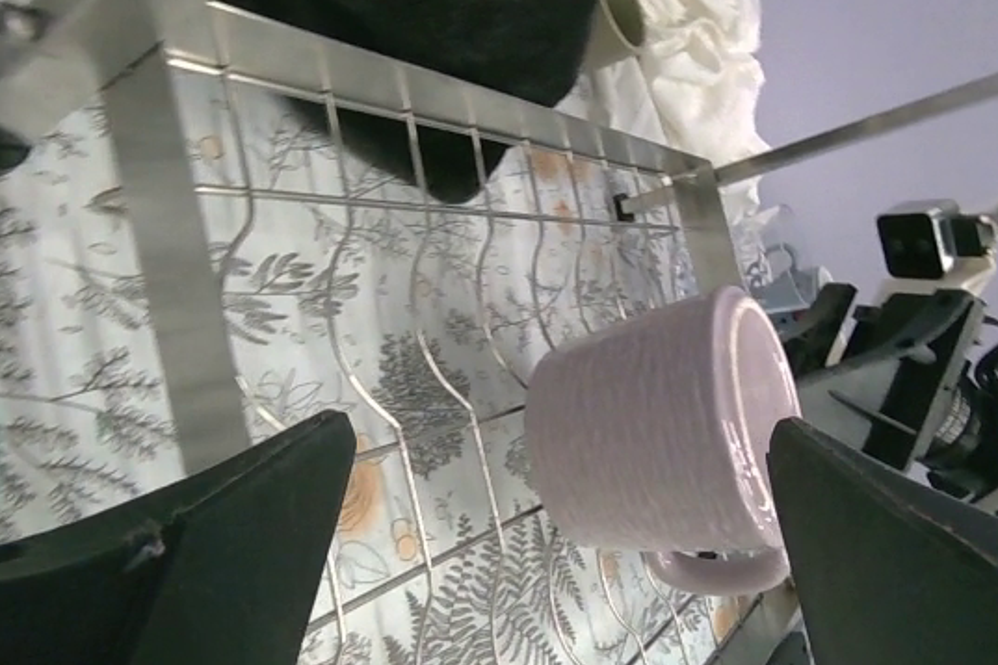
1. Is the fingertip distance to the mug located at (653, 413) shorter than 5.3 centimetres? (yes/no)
no
